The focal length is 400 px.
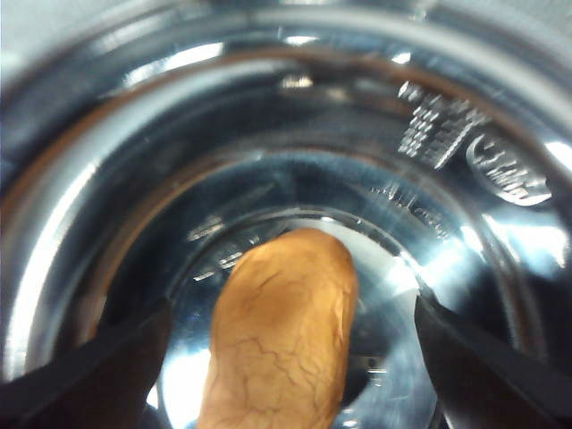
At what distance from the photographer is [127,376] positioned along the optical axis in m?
0.096

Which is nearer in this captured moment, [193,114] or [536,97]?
[536,97]

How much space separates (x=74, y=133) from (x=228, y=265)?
92 mm

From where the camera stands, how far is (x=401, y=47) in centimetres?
11.9

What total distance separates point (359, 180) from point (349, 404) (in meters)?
0.102

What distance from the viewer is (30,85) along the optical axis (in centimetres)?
12.1

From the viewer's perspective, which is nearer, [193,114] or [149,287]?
[193,114]

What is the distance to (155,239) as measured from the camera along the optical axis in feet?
0.610

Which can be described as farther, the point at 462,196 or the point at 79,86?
the point at 462,196

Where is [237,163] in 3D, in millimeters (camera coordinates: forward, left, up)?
(176, 25, 22)

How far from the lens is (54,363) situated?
0.277 feet

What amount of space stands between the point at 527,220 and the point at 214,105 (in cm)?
11.3

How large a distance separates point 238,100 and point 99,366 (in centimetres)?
9.7

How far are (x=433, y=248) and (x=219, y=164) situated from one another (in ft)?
0.327

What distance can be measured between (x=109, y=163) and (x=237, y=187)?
0.056m

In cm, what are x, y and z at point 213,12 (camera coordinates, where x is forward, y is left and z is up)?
(11.5, 2.3, 5.7)

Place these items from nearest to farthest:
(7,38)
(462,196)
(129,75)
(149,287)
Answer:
(129,75) → (462,196) → (149,287) → (7,38)

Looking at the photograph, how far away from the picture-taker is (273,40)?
0.405ft

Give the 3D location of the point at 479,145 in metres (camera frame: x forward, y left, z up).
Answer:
(0.132, -0.060, 0.022)

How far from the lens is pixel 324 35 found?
0.395 feet

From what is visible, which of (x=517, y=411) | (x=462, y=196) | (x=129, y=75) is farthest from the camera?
(x=462, y=196)

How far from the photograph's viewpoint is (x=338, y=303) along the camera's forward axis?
132 millimetres

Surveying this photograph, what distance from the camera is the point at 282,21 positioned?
0.118 m
